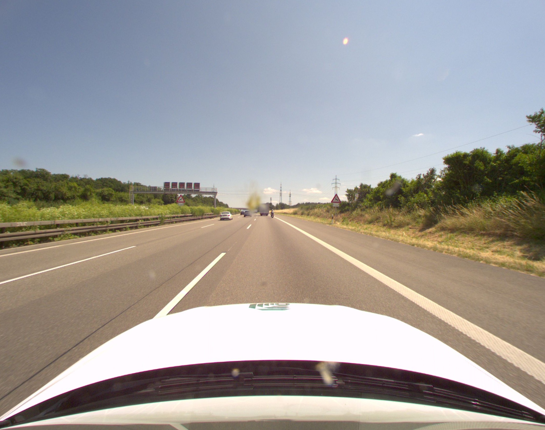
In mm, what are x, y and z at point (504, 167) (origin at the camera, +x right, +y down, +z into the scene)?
(12564, -2579, 13862)

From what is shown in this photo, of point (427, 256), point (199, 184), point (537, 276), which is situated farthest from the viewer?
point (199, 184)

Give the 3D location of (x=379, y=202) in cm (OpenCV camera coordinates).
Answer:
(1092, -125, 2589)

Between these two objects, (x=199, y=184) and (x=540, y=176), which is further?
(x=199, y=184)

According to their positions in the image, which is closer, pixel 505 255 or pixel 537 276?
pixel 537 276

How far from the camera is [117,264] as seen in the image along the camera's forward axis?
287 inches

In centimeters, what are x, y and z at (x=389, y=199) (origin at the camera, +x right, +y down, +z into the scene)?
(1052, -139, 2292)

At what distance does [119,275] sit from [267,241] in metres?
7.00

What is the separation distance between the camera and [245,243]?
11.6 m

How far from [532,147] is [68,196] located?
60555mm

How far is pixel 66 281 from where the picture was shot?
5.49 m

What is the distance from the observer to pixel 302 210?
201 ft

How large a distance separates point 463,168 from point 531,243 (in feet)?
27.0

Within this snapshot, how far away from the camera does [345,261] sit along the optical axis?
7.32 m

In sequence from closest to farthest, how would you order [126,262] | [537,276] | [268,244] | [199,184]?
1. [537,276]
2. [126,262]
3. [268,244]
4. [199,184]

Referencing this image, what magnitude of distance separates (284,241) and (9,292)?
29.6ft

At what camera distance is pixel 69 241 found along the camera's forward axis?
500 inches

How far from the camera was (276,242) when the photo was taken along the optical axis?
1164 centimetres

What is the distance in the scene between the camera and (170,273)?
20.3 ft

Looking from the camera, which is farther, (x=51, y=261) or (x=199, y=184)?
(x=199, y=184)

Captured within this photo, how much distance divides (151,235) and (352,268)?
14016 millimetres

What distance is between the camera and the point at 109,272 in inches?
246

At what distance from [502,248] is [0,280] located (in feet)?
49.0
